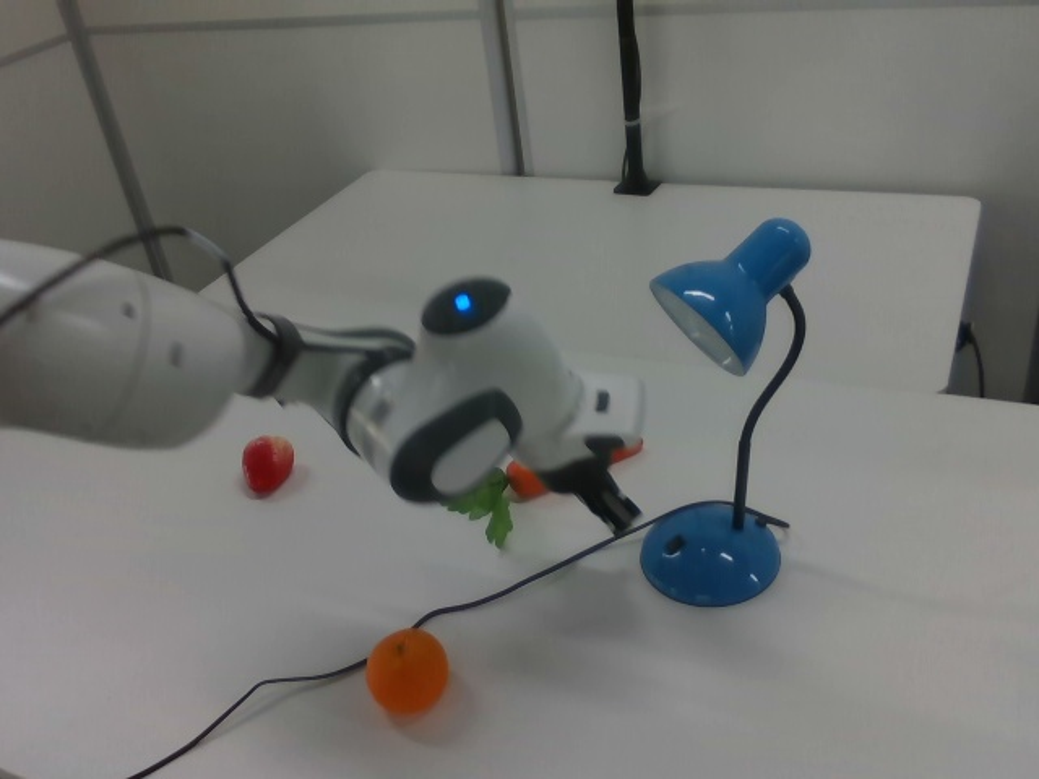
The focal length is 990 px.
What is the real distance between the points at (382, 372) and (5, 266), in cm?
30.3
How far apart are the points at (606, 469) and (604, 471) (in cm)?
0.2
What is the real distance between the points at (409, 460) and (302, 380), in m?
0.120
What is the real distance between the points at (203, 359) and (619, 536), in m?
0.515
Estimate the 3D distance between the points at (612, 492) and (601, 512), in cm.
5.0
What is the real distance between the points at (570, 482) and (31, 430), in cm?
44.4
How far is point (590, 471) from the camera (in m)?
0.858
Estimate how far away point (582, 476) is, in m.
0.858
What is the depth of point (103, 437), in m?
0.576
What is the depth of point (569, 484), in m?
0.862
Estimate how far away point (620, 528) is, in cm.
88.4
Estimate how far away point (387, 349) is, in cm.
79.7
